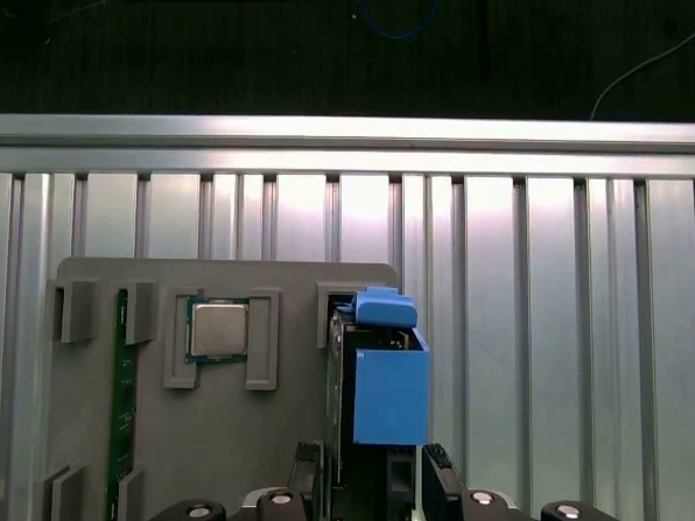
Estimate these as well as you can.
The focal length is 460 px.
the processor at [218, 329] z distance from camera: 26.4 cm.
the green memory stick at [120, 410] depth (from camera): 25.0 cm.
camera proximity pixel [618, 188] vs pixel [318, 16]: Pixel [618, 188].
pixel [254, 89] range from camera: 109.4 cm.
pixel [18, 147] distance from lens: 28.4 cm.
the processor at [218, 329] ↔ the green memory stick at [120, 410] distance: 6.8 cm.
